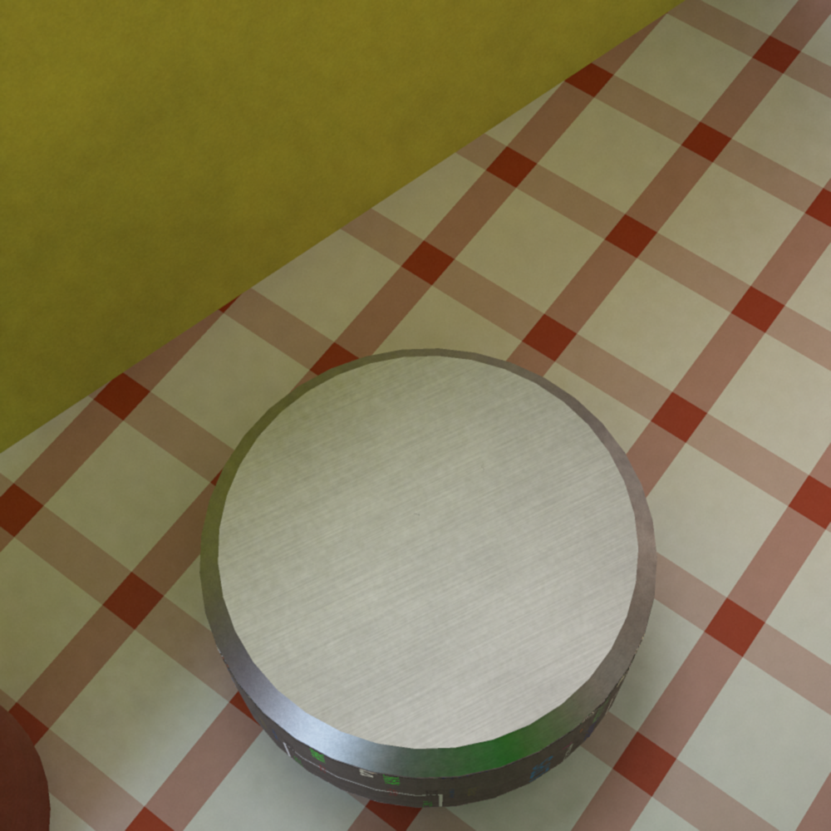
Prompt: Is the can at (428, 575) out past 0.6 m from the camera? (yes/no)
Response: No

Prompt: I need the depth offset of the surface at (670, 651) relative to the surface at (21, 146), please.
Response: Around 0.042 m deeper.

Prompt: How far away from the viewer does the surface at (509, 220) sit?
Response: It's about 0.321 m away.

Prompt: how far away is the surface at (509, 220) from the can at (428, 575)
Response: About 0.110 m apart.

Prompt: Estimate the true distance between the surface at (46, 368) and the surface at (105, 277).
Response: 0.025 m

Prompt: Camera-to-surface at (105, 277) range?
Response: 0.274 m from the camera.

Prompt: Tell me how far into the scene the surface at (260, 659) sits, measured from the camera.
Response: I'd say 0.237 m.

